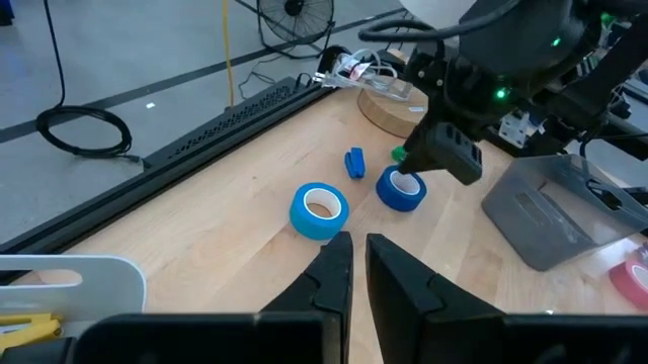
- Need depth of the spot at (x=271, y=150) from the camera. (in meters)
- Close to 0.423 meters.
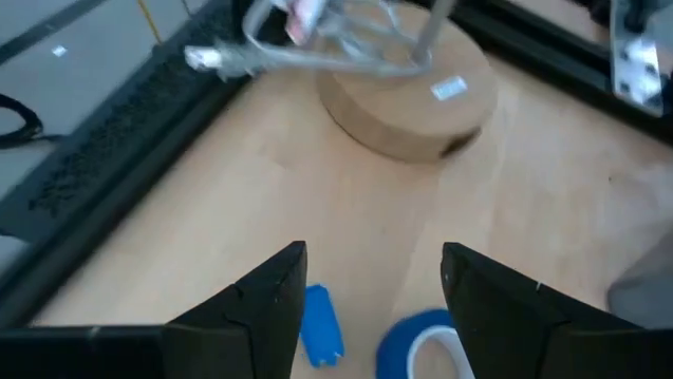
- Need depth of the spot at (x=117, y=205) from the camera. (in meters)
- Close to 0.184 meters.
